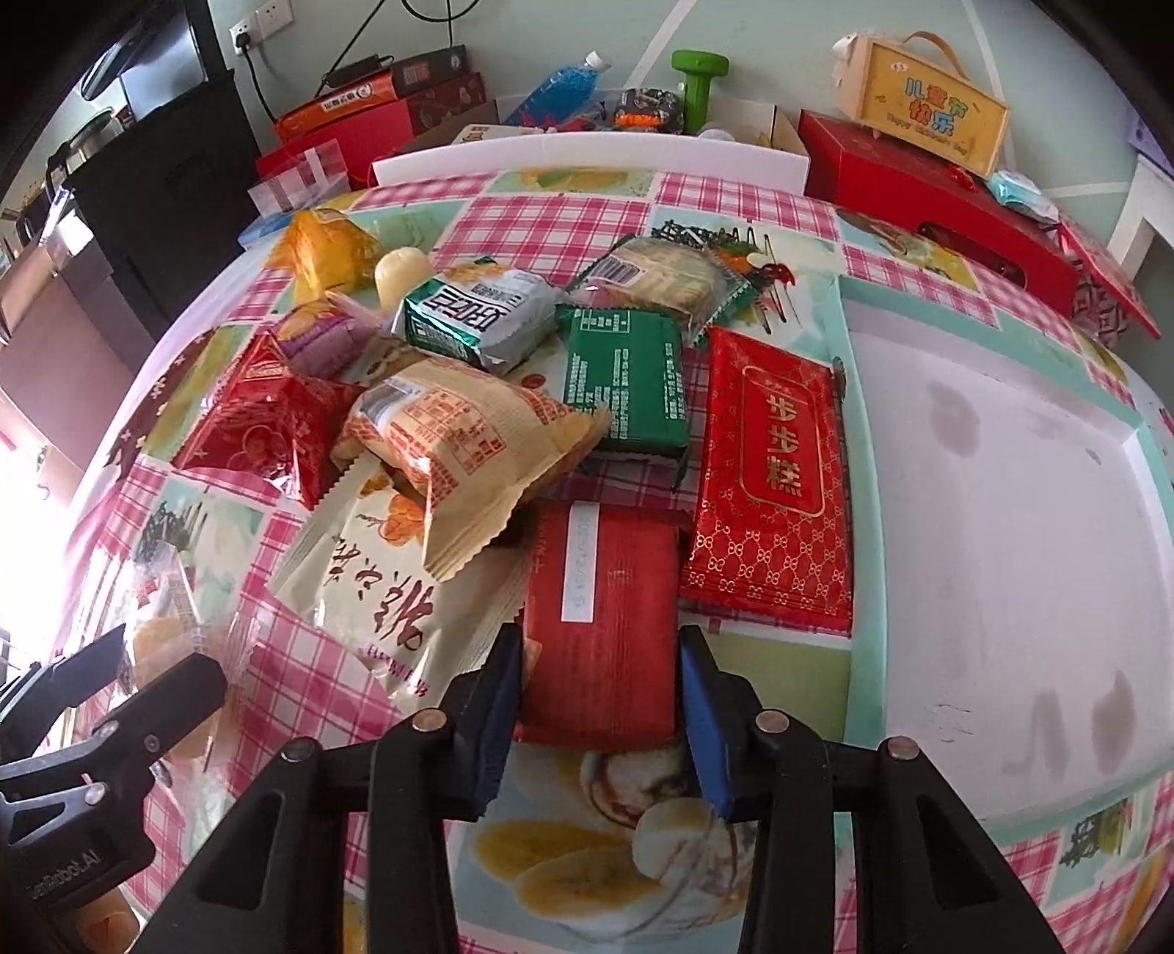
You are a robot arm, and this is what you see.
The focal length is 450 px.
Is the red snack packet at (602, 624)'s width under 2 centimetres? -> no
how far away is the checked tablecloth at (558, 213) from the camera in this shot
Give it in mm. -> roughly 240 millimetres
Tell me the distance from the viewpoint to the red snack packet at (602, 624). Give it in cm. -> roughly 11.2 centimetres
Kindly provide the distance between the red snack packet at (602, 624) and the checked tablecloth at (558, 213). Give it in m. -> roughly 0.256 metres
